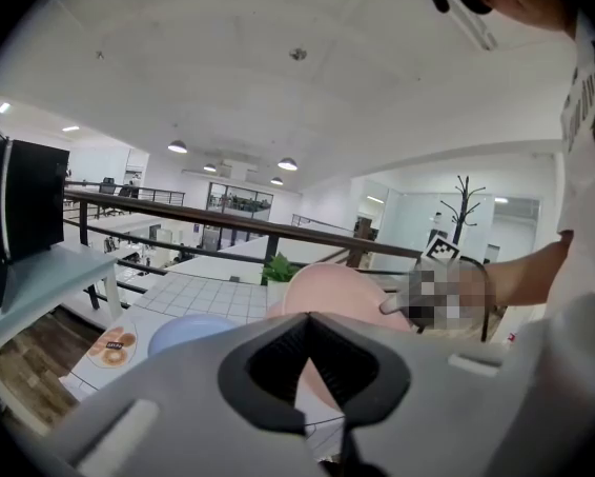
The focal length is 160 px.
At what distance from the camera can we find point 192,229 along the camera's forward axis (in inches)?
258.51

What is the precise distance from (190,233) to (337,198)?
6530mm

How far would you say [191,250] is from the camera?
821mm

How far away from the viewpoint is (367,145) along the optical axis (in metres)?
2.58

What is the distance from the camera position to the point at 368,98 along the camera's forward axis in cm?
230.7

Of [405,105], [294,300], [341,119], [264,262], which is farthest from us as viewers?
[341,119]

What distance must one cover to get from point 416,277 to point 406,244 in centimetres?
418.1

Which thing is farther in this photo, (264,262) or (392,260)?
(392,260)

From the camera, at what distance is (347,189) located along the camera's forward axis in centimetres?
372.0

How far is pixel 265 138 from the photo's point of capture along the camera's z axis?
15.106 ft

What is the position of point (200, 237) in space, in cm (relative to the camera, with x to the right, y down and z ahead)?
(-451.8, -4.2, 673.1)

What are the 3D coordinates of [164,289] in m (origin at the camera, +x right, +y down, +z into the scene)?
(-0.514, 0.195, 0.496)

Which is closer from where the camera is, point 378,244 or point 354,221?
point 378,244

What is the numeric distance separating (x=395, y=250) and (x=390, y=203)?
11.475 feet

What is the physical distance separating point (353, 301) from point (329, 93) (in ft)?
12.35

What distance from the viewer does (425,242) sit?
10.041 feet

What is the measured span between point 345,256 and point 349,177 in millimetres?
1911

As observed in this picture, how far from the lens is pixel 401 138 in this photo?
71.05 inches

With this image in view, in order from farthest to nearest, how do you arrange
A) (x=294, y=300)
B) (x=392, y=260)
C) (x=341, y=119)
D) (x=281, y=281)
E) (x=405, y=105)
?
1. (x=392, y=260)
2. (x=341, y=119)
3. (x=405, y=105)
4. (x=281, y=281)
5. (x=294, y=300)

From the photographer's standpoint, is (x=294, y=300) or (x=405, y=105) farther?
(x=405, y=105)

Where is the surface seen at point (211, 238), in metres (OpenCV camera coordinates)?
(-4.085, 0.005, 7.051)

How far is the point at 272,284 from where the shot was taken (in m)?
0.62

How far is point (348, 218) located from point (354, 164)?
4.110ft
